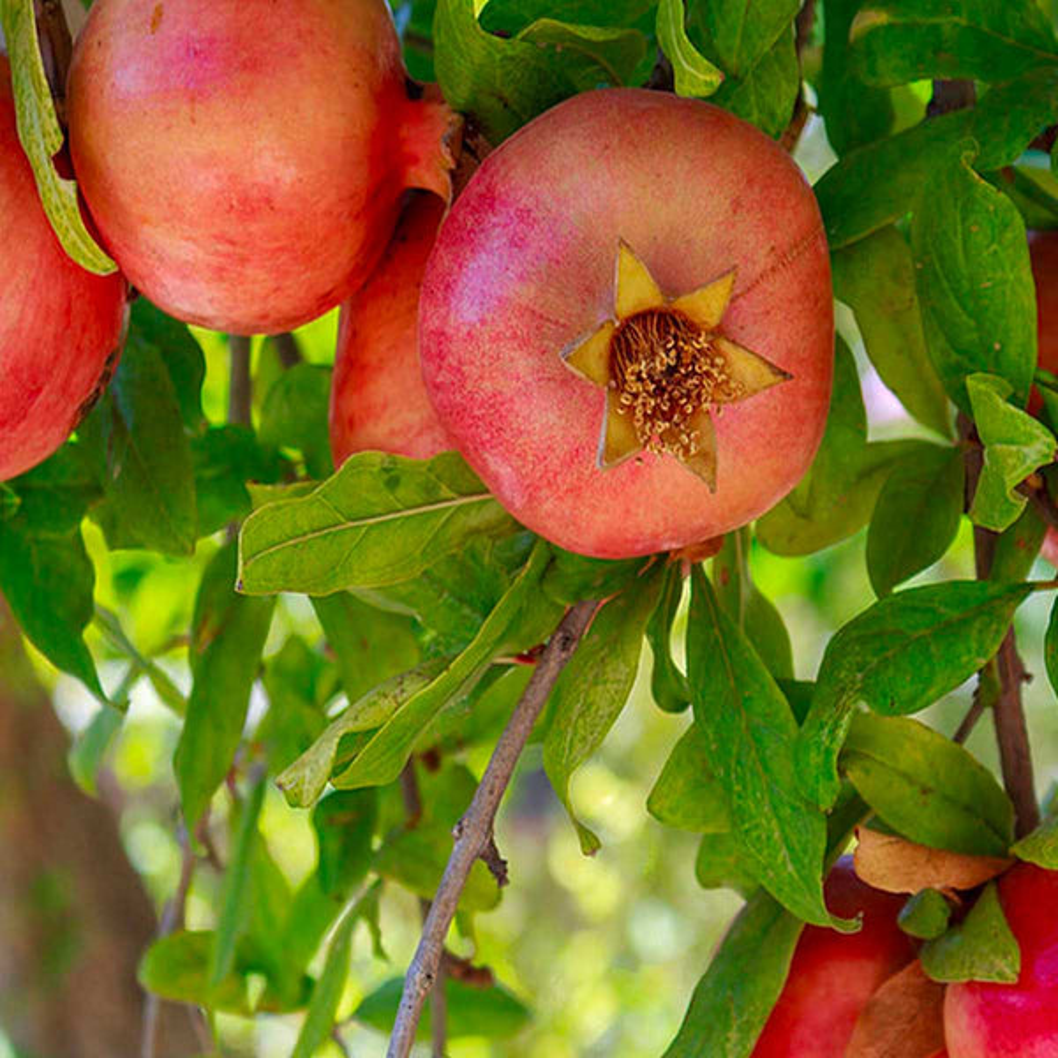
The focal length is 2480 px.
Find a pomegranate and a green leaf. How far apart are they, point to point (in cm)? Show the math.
Pomegranate: pixel (632, 321), depth ~ 46.2 cm
Green leaf: pixel (755, 759), depth ~ 50.8 cm
Difference across the image ~ 9.0 cm
Depth difference = 50.8 - 46.2 = 4.6 cm
Distance = sqrt(difference across the image**2 + depth difference**2) = sqrt(9.0**2 + 4.6**2) = 10.1 cm
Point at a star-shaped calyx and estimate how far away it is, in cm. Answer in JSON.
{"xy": [667, 369], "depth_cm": 45.9}
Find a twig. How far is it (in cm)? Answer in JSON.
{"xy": [482, 827], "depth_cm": 49.6}
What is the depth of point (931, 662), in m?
0.496
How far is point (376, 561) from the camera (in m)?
0.509
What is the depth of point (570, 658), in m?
0.527
